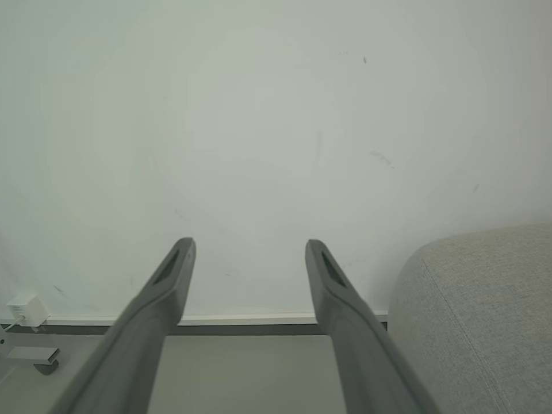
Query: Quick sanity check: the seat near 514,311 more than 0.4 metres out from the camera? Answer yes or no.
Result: no
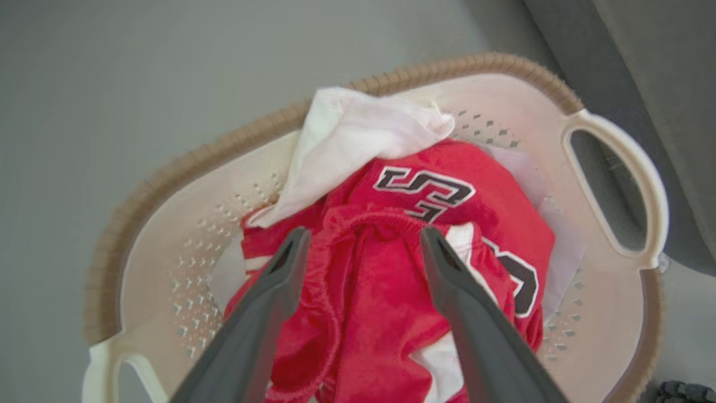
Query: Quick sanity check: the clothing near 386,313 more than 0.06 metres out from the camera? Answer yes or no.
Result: yes
